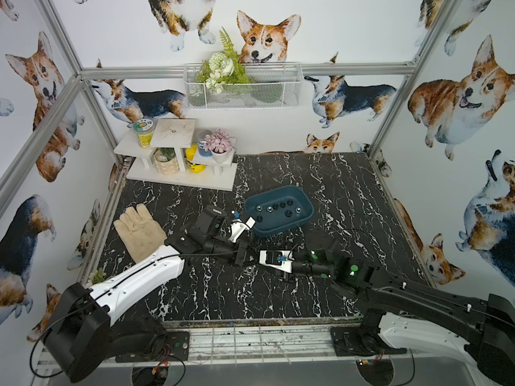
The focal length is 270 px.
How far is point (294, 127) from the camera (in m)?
1.171
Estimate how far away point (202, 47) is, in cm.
89.0
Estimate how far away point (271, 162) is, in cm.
122.3
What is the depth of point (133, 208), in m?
1.044
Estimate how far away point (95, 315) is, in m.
0.409
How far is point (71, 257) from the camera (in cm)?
90.6
